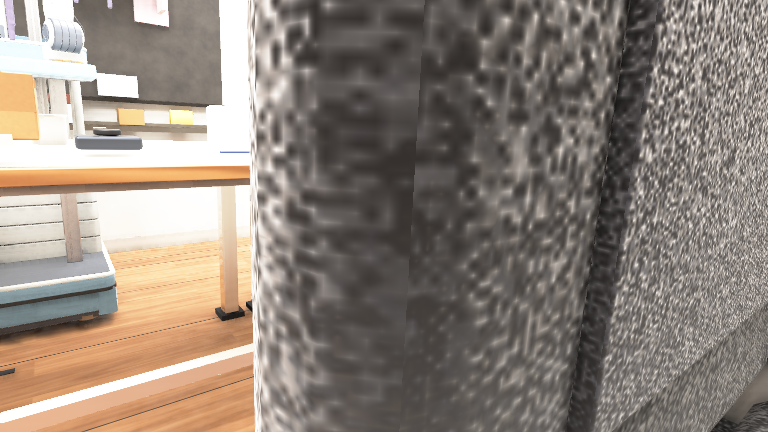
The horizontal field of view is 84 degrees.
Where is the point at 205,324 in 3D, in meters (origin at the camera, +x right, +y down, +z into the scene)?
(-0.758, 0.461, 1.813)

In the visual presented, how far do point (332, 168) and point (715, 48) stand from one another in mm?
152

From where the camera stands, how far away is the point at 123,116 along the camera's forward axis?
2473 mm

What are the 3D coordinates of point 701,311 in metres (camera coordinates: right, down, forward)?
(0.156, 0.047, 0.210)

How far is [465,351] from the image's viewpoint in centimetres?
11.7

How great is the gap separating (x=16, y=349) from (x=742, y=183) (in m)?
2.092

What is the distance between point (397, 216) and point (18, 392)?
175.2 centimetres

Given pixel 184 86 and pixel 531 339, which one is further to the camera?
pixel 184 86

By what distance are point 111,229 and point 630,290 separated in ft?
10.155

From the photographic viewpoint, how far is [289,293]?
0.116 meters

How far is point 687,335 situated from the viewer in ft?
0.666

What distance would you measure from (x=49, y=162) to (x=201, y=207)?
2.267m

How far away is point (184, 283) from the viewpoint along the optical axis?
2252 mm

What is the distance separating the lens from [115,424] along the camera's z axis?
120.3 centimetres

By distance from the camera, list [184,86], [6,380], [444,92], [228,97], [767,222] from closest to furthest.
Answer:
[444,92]
[767,222]
[6,380]
[184,86]
[228,97]

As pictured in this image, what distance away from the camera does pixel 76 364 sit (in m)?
1.482

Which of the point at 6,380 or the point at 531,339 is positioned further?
the point at 6,380

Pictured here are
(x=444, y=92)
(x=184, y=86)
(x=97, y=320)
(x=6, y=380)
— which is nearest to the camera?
(x=444, y=92)

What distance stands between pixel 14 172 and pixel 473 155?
31.84 inches

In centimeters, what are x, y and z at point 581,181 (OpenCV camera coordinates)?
(6.3, -1.1, 13.5)

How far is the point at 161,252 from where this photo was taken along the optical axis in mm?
2751

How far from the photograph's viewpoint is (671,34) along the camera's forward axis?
0.433 ft
